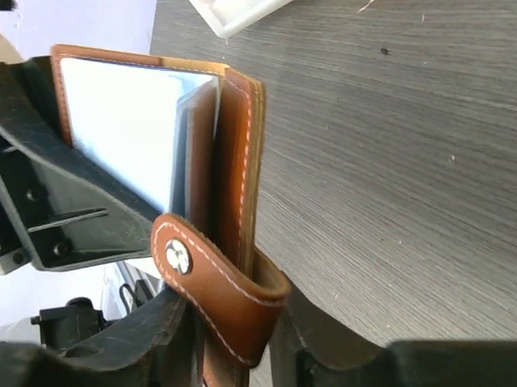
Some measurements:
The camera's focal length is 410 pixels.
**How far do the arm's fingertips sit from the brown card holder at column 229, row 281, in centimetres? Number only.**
5.3

